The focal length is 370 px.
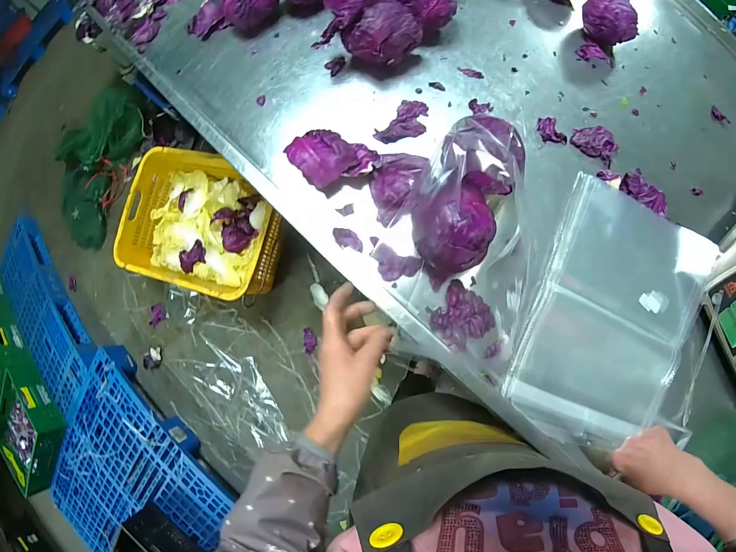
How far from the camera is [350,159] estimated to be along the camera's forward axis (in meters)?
0.48

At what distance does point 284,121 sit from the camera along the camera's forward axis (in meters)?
0.53

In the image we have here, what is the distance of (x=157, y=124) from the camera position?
4.468 feet

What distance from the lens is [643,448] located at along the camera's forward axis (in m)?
0.27

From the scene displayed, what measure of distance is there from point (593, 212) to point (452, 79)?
0.963 feet

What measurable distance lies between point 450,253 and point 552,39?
48.0cm

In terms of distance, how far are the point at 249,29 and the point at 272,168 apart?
31.0cm

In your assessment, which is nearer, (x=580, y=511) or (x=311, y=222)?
(x=580, y=511)

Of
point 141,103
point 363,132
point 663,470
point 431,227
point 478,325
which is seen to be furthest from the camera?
point 141,103

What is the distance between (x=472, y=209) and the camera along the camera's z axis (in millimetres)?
388

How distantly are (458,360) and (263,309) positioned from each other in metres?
1.01

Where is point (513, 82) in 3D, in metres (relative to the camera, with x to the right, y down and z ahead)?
(0.216, -0.313, 0.498)

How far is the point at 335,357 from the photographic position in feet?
1.17

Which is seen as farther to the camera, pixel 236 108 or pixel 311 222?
pixel 236 108

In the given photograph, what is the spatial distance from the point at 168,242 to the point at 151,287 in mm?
281

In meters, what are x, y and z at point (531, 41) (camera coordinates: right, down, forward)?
(0.263, -0.424, 0.509)

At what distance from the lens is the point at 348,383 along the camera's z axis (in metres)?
0.35

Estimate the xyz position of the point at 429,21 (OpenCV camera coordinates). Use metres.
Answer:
(0.075, -0.391, 0.464)

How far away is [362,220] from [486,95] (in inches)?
10.75

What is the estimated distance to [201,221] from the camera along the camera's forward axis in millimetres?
1206

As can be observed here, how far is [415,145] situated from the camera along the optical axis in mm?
497

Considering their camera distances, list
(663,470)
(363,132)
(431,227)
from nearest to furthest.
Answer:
(663,470), (431,227), (363,132)

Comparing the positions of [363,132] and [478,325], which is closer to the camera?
[478,325]
